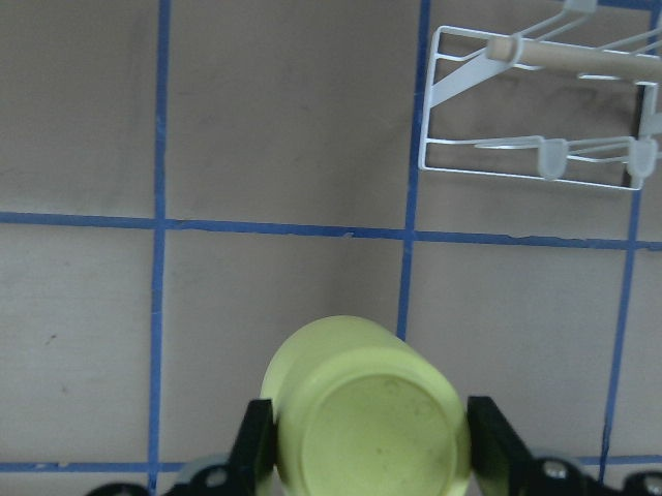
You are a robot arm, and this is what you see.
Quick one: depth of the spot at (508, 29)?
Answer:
approx. 46.2 centimeters
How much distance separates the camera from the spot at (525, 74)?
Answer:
approx. 46.9 centimeters
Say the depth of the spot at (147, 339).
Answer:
approx. 46.0 centimeters
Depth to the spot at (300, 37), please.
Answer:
approx. 44.3 centimeters
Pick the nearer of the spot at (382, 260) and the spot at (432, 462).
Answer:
the spot at (432, 462)
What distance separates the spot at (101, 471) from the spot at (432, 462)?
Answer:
approx. 44.7 centimeters
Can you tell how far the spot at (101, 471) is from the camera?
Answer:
approx. 47.0 centimeters
